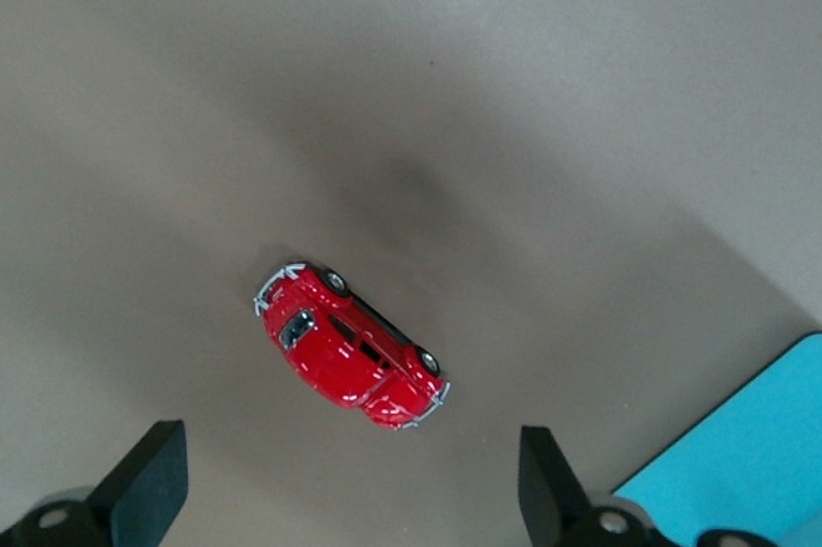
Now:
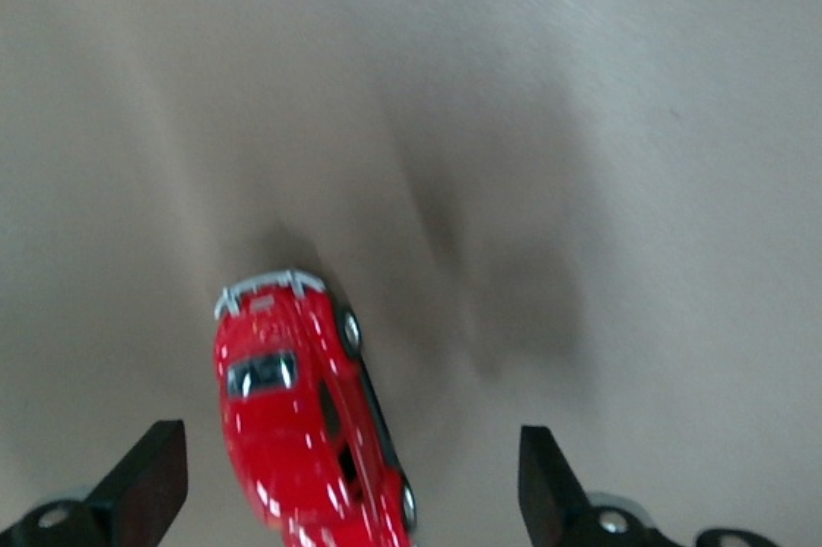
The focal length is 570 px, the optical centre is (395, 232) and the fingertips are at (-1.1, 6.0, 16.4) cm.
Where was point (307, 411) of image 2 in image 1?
[331, 336]
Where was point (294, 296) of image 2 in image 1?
[292, 280]
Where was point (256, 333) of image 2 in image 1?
[283, 311]
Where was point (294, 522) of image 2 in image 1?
[365, 401]
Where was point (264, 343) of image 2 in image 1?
[290, 314]
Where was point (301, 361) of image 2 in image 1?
[314, 312]
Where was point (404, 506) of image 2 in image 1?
[426, 363]
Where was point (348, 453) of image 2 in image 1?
[366, 346]
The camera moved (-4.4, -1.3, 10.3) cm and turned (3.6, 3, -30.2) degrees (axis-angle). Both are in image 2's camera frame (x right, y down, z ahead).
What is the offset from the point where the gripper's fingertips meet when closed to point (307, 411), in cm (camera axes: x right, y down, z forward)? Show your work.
In image 1: (331, 336)
Lens distortion: small
Without the rotation = (331, 336) rotated by (-3.6, -3, 30.2) degrees = (247, 318)
Shift in y = 318 - 411 = -93 px
Pixels from centre = 318 - 232 = 86 px
Depth = (focal length * move down - pixels from centre * move ahead) / shift = (570 * (-1.3) - 86 * 10.3) / (-93) = (-741 - 885.8) / (-93) = -1626.8 / (-93) = 17.5 cm
Right of the camera = (x - centre x) * depth / focal length = (307 - 395) * 17.5 / 570 = -2.7 cm
Down from the camera = (y - centre y) * depth / focal length = (411 - 232) * 17.5 / 570 = 5.5 cm
From the fingertips = (right, down, depth) - fingertips = (-2.7, 5.5, 17.5) - (-1.1, 6.0, 16.4) = (-1.6, -0.5, 1.1) cm
Is that point where the fingertips would close? maybe
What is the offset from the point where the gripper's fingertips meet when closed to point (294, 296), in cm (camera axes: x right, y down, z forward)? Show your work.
In image 1: (292, 280)
Lens distortion: small
Without the rotation = (292, 280) rotated by (-3.6, -3, 30.2) degrees = (242, 248)
Shift in x = 242 - 294 = -52 px
Pixels from centre = 242 - 395 = -153 px
Depth = (focal length * move right - pixels from centre * move ahead) / shift = (570 * (-4.4) - (-153) * 10.3) / (-52) = (-2508 - (-1575.9)) / (-52) = -932.1 / (-52) = 17.9 cm
Right of the camera = (x - centre x) * depth / focal length = (294 - 395) * 17.9 / 570 = -3.2 cm
Down from the camera = (y - centre y) * depth / focal length = (296 - 232) * 17.9 / 570 = 2.0 cm
From the fingertips = (right, down, depth) - fingertips = (-3.2, 2.0, 17.9) - (-1.1, 6.0, 16.4) = (-2.1, -4.0, 1.5) cm
Is that point where the fingertips would close? no
